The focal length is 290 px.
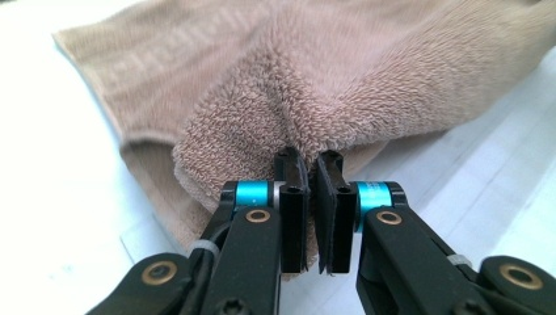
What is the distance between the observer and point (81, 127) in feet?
0.636

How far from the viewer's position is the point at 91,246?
149mm

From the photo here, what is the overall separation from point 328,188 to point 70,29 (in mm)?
298

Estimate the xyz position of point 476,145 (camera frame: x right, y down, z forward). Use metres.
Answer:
(0.144, -0.009, 0.205)

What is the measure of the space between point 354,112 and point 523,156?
16.4 cm

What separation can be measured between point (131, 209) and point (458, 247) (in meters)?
0.187

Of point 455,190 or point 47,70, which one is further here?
point 47,70

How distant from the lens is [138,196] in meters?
0.167

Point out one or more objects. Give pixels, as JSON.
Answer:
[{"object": "towel", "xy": [367, 84]}]

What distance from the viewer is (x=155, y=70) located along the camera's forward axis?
227mm

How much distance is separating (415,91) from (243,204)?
3.92 inches

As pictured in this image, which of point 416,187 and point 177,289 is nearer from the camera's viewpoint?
point 177,289

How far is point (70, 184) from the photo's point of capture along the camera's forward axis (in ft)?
0.554

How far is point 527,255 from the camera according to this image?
160 millimetres

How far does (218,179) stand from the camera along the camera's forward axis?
119 millimetres

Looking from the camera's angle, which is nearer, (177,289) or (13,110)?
(177,289)

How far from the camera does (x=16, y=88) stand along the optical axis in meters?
0.212

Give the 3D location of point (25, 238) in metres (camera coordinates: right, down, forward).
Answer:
(-0.134, 0.043, 0.150)
